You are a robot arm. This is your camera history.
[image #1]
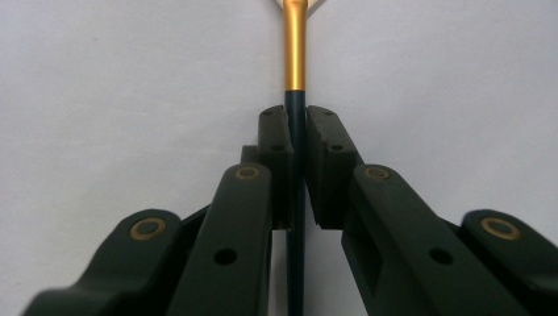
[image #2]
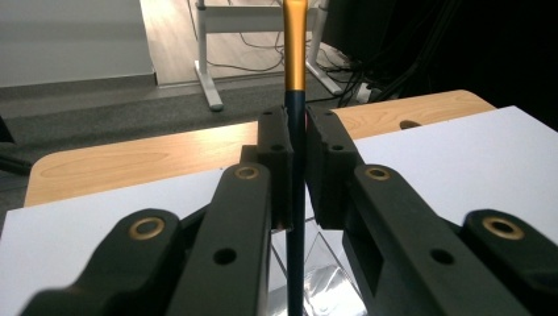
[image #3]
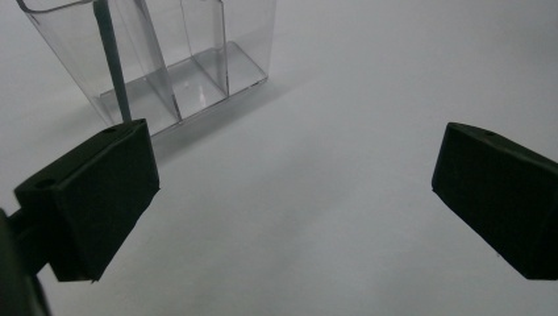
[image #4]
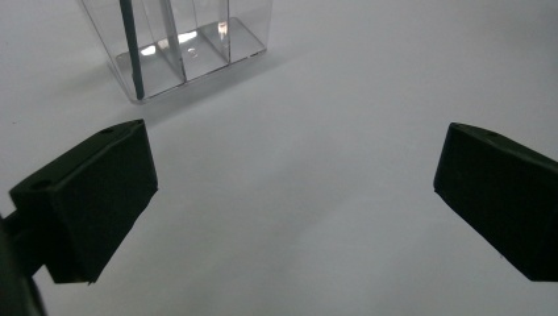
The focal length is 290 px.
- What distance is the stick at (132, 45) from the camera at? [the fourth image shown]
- 6.9 inches
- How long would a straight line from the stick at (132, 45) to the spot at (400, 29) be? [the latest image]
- 10.5 inches
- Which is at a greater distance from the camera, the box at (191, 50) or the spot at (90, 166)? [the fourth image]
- the box at (191, 50)
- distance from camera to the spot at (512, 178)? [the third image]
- 2.6 inches
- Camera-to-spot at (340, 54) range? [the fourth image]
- 10.7 inches
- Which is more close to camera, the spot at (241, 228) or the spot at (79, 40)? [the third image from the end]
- the spot at (241, 228)
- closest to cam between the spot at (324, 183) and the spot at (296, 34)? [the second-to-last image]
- the spot at (324, 183)
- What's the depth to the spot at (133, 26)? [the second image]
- 54.2 inches
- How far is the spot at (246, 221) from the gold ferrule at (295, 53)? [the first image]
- 2.5 inches
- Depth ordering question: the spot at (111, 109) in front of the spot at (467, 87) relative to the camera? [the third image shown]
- yes
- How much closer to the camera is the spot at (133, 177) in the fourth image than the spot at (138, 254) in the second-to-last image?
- 3.4 inches
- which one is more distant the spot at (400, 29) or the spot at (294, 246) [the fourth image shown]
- the spot at (400, 29)
